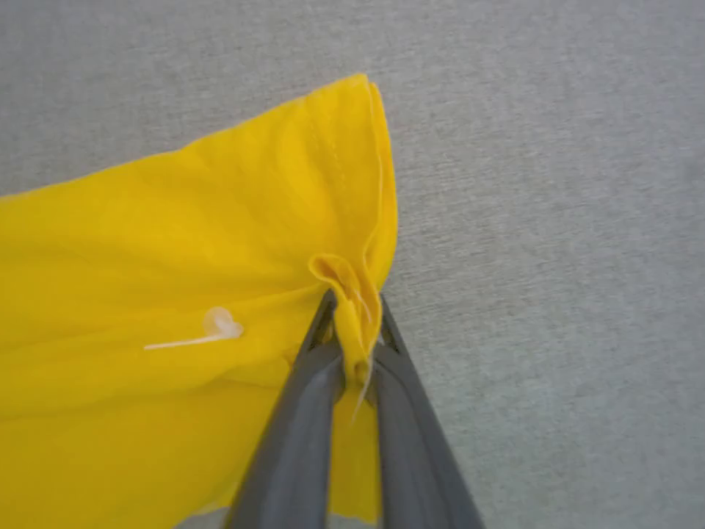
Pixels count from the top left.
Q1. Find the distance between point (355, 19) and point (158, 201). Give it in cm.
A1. roughly 10.6 centimeters

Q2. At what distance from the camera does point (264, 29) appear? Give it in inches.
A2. roughly 5.6 inches

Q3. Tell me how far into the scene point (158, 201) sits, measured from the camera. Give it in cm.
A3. roughly 12.4 centimeters

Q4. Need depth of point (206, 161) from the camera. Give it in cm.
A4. roughly 12.5 centimeters

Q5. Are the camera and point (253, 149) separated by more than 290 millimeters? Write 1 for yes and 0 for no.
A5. 0

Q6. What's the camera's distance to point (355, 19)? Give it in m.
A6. roughly 0.145 meters

